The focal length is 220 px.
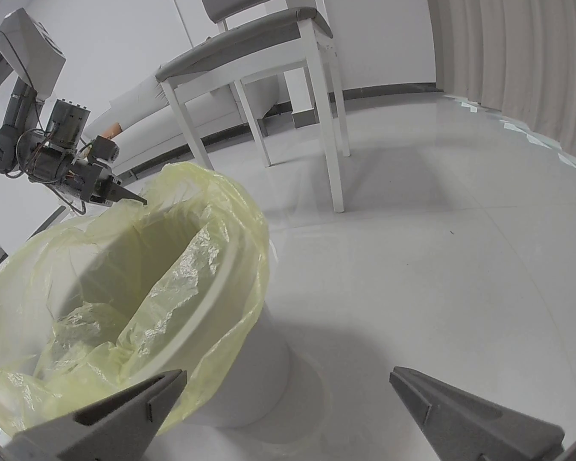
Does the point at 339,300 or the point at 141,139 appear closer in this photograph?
the point at 339,300

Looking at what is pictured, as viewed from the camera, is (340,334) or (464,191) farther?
(464,191)

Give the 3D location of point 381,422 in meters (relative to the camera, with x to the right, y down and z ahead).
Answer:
(0.118, 0.232, 0.197)

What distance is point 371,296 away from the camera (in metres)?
0.348

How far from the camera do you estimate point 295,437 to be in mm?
207

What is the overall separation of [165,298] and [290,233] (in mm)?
440

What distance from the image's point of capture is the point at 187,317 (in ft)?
0.316

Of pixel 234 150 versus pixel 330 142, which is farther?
pixel 234 150

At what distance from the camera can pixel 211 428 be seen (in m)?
0.233

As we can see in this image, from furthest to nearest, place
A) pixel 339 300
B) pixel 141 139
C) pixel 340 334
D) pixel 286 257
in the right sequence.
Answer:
pixel 141 139 → pixel 286 257 → pixel 339 300 → pixel 340 334

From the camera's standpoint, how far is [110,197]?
9.80 inches

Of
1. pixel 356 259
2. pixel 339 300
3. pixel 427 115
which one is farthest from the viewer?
pixel 427 115

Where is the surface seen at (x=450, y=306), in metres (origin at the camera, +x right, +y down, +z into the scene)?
(0.261, 0.112, 0.289)

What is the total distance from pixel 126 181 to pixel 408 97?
8.465ft

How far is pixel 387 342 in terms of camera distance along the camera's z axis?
0.915 ft

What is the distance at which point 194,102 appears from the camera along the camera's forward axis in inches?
47.84

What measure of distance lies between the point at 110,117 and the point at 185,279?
110.40 inches

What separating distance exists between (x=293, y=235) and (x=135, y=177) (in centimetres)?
186.9

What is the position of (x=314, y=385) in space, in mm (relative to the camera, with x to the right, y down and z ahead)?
(38, 212, 258)

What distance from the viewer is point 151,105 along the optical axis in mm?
1652

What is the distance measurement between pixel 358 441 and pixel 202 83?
0.677 meters

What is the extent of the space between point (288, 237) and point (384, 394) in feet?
1.255

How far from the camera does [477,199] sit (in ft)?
1.509
